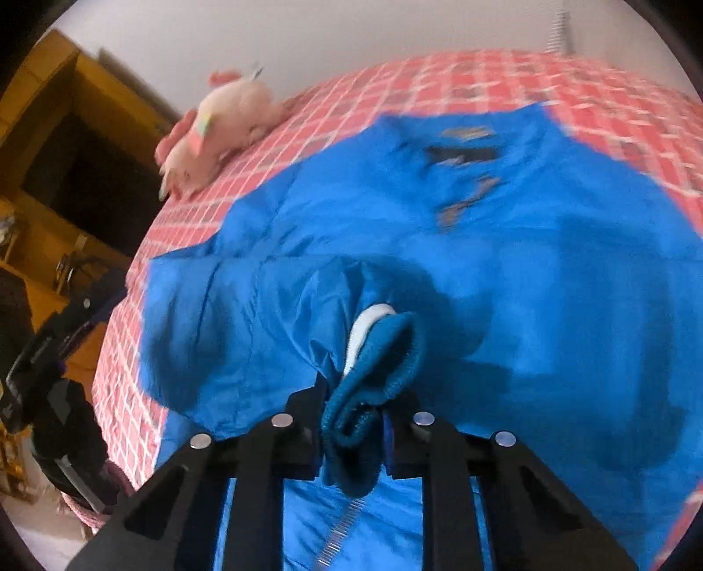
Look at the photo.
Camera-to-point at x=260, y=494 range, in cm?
I'd say 4.6 cm.
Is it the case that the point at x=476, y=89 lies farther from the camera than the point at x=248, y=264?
Yes.
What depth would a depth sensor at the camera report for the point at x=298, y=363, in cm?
Estimated at 14.5 cm.
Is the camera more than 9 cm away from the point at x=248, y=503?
No.
